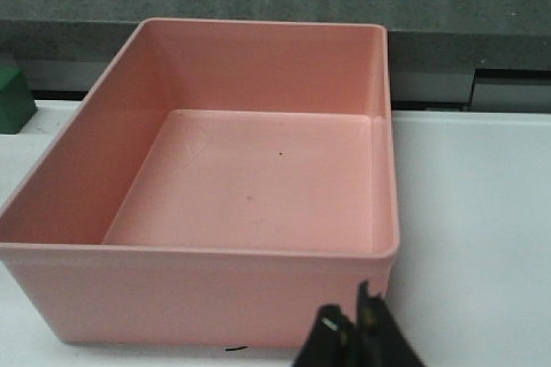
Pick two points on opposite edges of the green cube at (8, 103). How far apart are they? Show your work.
Actual span ≈ 6.7 cm
Endpoints: (8, 67), (8, 132)
Span in the image = 132 - 67 = 65 px
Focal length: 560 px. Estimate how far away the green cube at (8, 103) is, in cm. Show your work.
Depth = focal length × actual span / span in the image = 560 × 6.7 / 65 = 57.7 cm
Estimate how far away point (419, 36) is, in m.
0.57
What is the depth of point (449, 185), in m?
0.53
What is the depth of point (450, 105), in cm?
63.5
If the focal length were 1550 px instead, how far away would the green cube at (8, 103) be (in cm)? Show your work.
Depth = focal length × actual span / span in the image = 1550 × 6.7 / 65 = 159.8 cm
